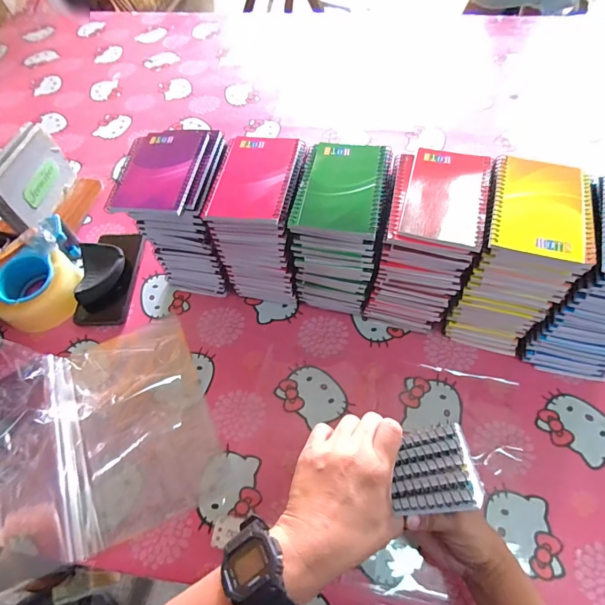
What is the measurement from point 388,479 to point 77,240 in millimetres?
596

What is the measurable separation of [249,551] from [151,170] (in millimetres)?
396

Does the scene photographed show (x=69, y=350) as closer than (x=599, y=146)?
Yes

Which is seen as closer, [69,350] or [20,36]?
[69,350]

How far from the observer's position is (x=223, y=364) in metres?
0.535

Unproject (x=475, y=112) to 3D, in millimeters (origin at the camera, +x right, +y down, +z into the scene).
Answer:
(346, -381, 788)

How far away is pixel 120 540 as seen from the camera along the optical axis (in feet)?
1.432

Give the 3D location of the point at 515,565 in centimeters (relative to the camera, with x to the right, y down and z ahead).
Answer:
(18.4, 22.8, 34.0)

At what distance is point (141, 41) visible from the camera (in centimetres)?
99.2

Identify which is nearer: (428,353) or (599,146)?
(428,353)

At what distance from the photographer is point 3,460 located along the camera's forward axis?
0.478m

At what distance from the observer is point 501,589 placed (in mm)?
333

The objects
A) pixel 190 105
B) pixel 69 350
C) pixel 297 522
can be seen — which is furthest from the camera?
pixel 190 105

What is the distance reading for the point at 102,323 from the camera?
1.895 feet

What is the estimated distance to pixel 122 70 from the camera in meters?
0.930

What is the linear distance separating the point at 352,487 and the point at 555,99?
84.6cm

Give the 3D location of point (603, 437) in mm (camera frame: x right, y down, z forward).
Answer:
(351, 157, 460)

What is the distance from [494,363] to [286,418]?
0.908 ft

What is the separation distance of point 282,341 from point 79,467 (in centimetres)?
29.1

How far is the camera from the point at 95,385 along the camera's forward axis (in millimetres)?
532

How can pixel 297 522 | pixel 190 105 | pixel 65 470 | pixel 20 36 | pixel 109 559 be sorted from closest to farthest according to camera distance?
pixel 297 522
pixel 109 559
pixel 65 470
pixel 190 105
pixel 20 36

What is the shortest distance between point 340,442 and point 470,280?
0.237 m

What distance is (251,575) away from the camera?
0.254 m
